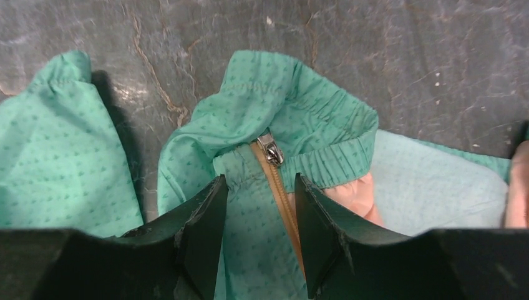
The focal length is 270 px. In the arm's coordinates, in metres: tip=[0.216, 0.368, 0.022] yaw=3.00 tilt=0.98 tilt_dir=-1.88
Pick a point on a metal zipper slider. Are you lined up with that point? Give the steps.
Metal zipper slider: pixel (269, 147)
Spot straight below the gripper: (259, 181)
Offset right in the image ≈ 0.004 m
Offset up in the image ≈ 0.019 m
Image right, in the arm's axes = (cos(yaw), sin(yaw)) = (cos(3.00), sin(3.00)) = (-0.990, 0.141)
Image up, in the arm's axes = (-sin(yaw), cos(yaw)) = (-0.141, -0.990)
Move = offset right · image right + offset up · image up = 0.004 · (-0.990, 0.141) + 0.019 · (-0.141, -0.990) = (-0.007, -0.018) m
Target = tip + move = (0.216, 0.368) + (-0.007, -0.018) = (0.209, 0.350) m
Distance to move = √((-0.007)² + (-0.018)²) = 0.019 m
Lined up (within 0.02 m)? 0.019 < 0.02, so yes
